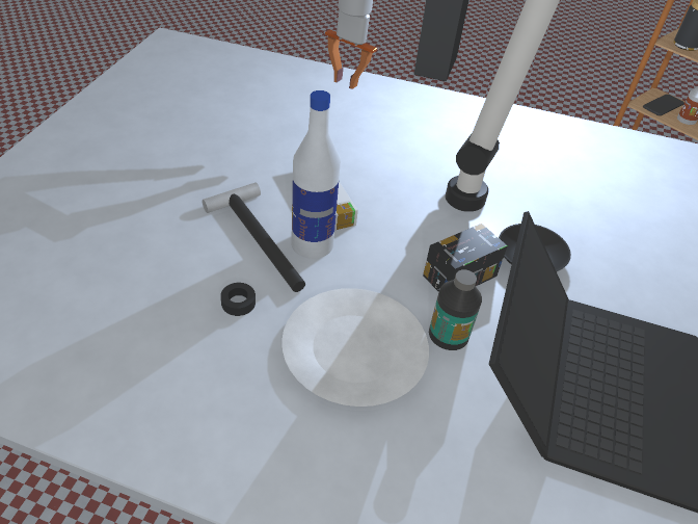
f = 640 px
The point at column 490, row 333 and the bottle @ column 455, row 312 sit about 0.124 meters from each other.
The plate @ column 355, row 347 and the laptop @ column 600, row 385 sit about 0.365 meters from each other.
The point at column 495, row 342 and the point at column 565, row 382 sit about 0.219 meters from each other.
The point at column 581, row 397 and the point at column 685, row 336 sit about 0.235 meters from each other.
The point at column 644, row 414 and the point at column 306, row 337 sit about 0.499 meters from each other.
